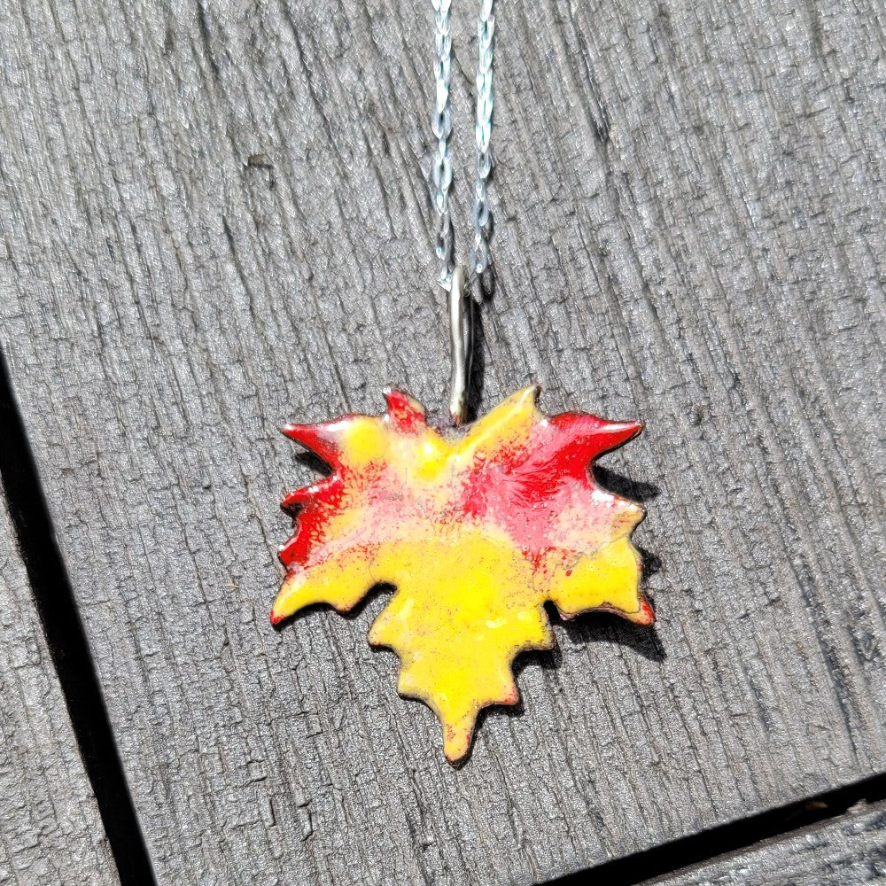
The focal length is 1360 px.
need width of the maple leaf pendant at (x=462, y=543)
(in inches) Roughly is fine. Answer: 1 inch, roughly.
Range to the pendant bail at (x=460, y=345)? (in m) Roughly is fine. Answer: Approximately 0.12 metres.
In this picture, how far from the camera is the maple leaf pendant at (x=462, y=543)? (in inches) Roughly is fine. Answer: I'd say 5 inches.
